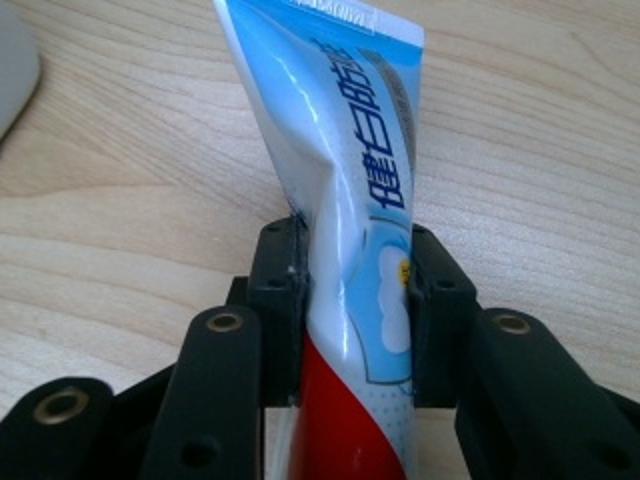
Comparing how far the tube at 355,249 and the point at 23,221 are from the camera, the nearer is the tube at 355,249.
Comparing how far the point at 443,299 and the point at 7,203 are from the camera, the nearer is the point at 443,299.
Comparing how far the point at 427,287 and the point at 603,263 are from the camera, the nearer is the point at 427,287.
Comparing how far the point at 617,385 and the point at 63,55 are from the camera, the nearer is the point at 617,385.
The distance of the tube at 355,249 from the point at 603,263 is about 8.6 centimeters.
